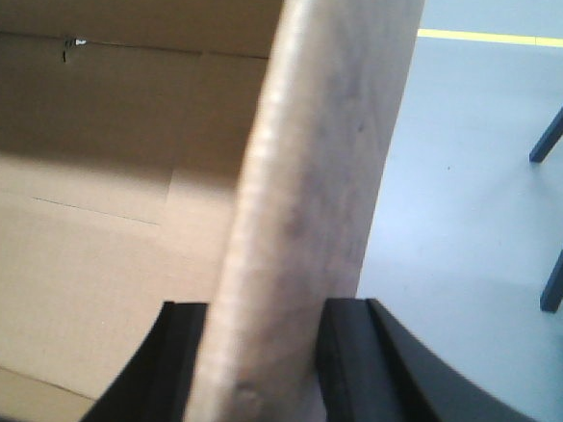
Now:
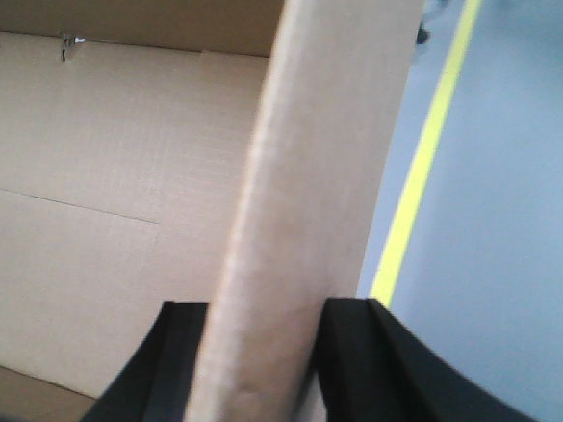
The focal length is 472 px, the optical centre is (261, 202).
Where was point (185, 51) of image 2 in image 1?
[186, 54]
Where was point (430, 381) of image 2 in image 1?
on the gripper
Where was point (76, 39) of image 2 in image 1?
[77, 41]
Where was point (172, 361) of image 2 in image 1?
on the gripper
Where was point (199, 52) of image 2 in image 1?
[199, 54]
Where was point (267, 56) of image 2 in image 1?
[266, 59]
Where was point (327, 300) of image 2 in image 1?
on the gripper
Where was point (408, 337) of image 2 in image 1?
on the gripper
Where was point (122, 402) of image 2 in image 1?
on the gripper
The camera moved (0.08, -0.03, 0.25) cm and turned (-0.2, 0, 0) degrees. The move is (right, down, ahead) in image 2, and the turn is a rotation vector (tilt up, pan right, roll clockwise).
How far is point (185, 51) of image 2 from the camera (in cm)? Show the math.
Match in image 1: (186, 54)
Lens distortion: small
With the camera's turn undone = (186, 54) rotated by (0.2, 0, 0) degrees = (186, 52)
Parallax in x = 186 - 185 = 1 px, too small to triangulate
Depth ≈ 35.6 cm
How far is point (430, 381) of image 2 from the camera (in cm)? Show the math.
Match in image 1: it moves with the camera, so can't triangulate
Depth ≈ 7.7 cm
